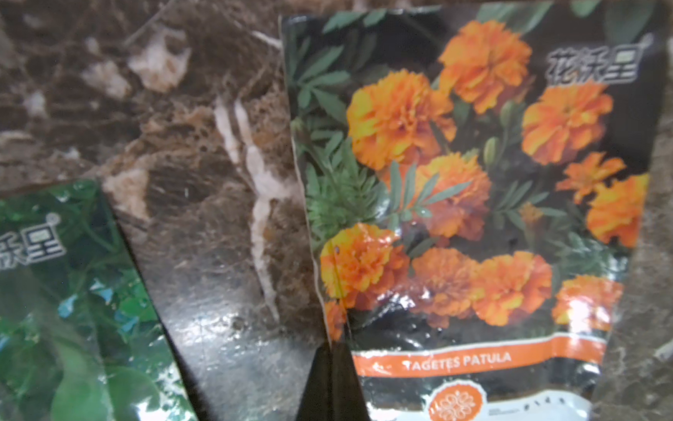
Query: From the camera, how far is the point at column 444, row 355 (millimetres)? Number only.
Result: 101
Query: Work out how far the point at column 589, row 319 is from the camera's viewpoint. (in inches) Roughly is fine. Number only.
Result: 4
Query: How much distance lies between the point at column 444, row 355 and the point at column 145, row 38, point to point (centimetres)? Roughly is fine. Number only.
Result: 14
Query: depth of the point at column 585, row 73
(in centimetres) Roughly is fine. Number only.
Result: 8
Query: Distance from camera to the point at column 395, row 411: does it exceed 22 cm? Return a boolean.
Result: false
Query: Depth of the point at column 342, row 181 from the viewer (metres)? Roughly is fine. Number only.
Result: 0.08
